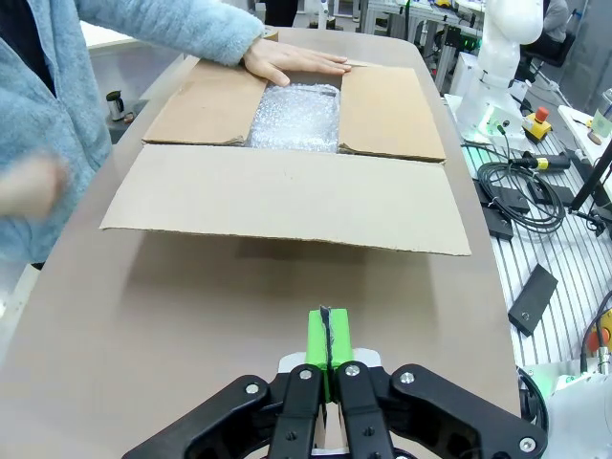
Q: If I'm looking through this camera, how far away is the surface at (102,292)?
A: About 358 mm
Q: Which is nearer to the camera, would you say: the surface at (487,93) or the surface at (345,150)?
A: The surface at (345,150)
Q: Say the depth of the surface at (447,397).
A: About 86 mm
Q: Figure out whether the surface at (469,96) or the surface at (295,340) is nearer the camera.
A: The surface at (295,340)
